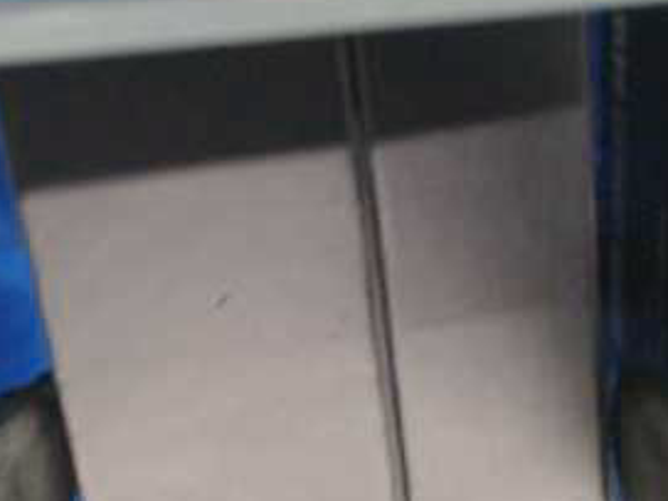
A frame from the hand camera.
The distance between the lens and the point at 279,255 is 138 mm.
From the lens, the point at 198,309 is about 140 mm away.
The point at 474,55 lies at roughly 132 mm from the camera.
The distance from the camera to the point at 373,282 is 139 mm.
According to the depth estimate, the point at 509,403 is 144 mm from the camera.
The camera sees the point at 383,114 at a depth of 133 mm.
